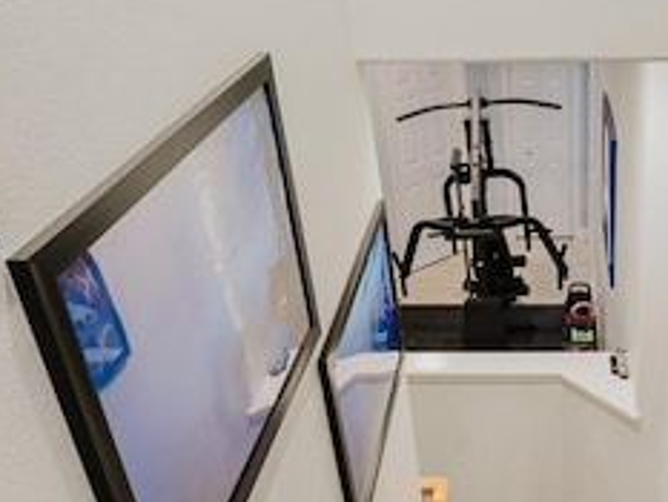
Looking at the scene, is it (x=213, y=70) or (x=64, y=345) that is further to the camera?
(x=213, y=70)

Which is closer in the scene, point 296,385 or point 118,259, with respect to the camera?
point 118,259

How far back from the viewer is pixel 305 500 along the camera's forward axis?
1.87 m

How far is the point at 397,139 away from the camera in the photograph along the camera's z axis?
318 inches

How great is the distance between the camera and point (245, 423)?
1.47 meters

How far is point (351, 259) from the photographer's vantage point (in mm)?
2421

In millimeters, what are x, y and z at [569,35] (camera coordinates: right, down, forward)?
(674, -605, 2476)

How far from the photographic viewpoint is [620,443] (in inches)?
169

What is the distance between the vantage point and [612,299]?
5.30 metres

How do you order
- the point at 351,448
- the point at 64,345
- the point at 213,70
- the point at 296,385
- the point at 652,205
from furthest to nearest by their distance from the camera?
the point at 652,205, the point at 351,448, the point at 296,385, the point at 213,70, the point at 64,345

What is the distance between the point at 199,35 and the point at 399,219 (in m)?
6.98

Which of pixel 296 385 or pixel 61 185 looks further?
pixel 296 385

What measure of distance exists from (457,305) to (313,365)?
5900 millimetres

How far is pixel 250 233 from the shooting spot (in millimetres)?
1571

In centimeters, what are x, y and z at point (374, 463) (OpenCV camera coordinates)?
(12, 63, 253)

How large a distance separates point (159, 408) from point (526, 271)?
24.4ft

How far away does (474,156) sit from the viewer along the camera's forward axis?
23.0 ft

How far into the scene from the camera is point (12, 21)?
96cm

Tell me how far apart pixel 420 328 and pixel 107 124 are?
5.99 meters

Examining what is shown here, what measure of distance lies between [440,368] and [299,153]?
3.14 meters

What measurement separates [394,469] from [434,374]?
2.02 metres

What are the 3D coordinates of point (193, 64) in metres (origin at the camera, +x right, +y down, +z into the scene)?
(-0.20, -0.28, 1.41)

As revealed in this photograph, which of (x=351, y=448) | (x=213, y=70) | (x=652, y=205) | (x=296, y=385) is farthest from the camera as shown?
(x=652, y=205)
